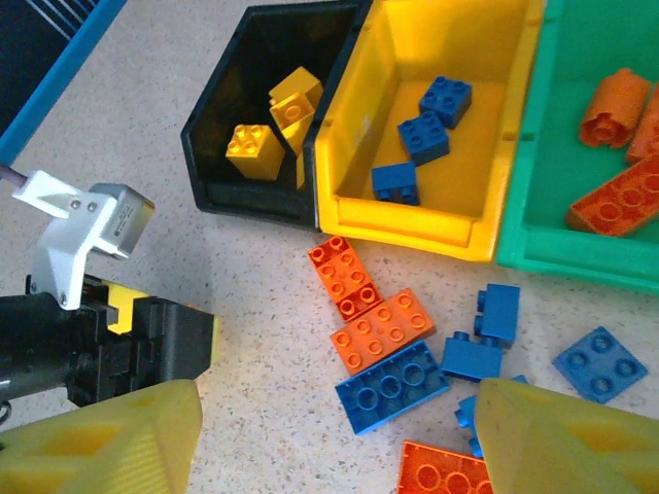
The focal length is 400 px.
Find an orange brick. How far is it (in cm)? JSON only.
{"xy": [399, 321], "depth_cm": 26.2}
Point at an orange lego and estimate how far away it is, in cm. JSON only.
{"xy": [612, 115], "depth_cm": 25.7}
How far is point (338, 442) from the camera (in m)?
0.263
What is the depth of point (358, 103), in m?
0.290
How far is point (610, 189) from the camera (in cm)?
25.1
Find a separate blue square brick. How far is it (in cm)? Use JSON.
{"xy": [447, 98], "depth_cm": 31.3}
